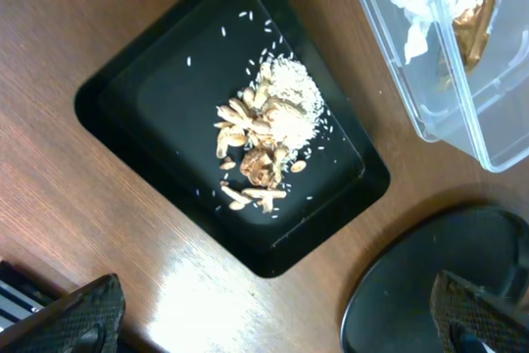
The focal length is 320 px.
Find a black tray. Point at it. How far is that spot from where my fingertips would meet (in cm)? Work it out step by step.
Where the fingertips would meet: at (277, 290), depth: about 9.5 cm
Black tray: at (147, 101), depth: about 28.1 cm
Ahead = object depth - fingertip depth = 28.1 - 9.5 = 18.6 cm
Right of the fingertips: about -11.8 cm
Down from the fingertips: about -10.1 cm
Total distance = sqrt(ahead^2 + right^2 + down^2) = sqrt(18.6^2 + (-11.8)^2 + (-10.1)^2) = 24.2 cm
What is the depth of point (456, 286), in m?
0.08
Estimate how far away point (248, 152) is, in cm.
32.0
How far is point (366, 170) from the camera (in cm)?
37.1
